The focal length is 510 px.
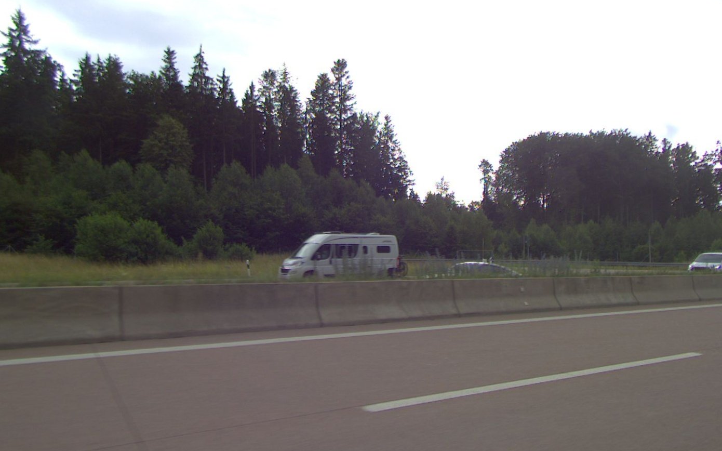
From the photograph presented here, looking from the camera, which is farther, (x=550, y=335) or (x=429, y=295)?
(x=429, y=295)

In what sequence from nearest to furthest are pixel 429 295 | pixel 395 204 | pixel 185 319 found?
pixel 185 319, pixel 429 295, pixel 395 204

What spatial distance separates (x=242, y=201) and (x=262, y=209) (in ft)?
8.15

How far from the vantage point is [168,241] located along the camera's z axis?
44465 mm

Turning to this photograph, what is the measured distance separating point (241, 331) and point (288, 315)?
1112mm

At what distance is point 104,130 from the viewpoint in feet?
250

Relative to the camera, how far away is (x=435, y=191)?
77.1 metres

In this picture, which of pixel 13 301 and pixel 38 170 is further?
pixel 38 170

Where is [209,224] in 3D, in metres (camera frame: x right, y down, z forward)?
(-13.47, -0.06, 45.09)

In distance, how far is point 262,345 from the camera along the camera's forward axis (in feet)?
24.2

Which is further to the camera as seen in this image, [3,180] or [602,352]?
[3,180]

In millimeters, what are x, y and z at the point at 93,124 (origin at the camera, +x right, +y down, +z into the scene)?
(-40517, -14654, 76561)

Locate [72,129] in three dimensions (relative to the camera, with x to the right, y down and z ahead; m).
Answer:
(-42.40, -13.56, 74.36)

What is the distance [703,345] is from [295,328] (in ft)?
21.5

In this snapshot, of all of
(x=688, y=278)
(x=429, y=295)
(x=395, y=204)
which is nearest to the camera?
(x=429, y=295)

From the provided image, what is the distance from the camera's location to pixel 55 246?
158 ft

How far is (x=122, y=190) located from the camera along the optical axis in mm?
52971

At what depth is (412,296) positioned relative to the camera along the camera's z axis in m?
11.1

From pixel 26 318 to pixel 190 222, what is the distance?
48.2 metres

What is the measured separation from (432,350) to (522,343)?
170cm

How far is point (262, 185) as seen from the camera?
2541 inches

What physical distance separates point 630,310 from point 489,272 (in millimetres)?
3443

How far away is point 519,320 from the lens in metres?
10.4
